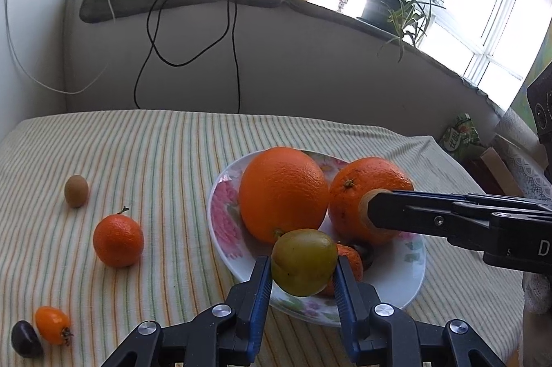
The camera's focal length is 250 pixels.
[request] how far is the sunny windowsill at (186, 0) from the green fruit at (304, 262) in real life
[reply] Approximately 48.6 centimetres.
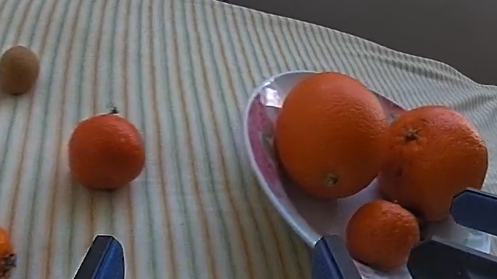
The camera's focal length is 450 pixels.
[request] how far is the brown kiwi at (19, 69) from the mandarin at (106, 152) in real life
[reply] Approximately 8.1 centimetres.
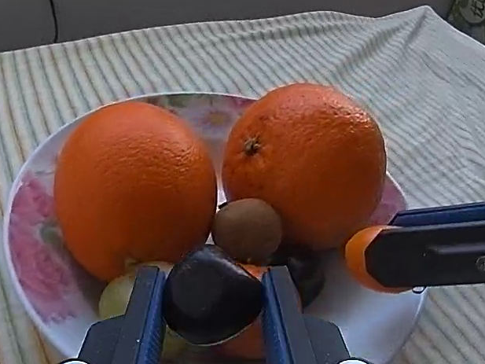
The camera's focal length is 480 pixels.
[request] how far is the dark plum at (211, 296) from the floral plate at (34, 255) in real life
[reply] Approximately 9.0 centimetres.
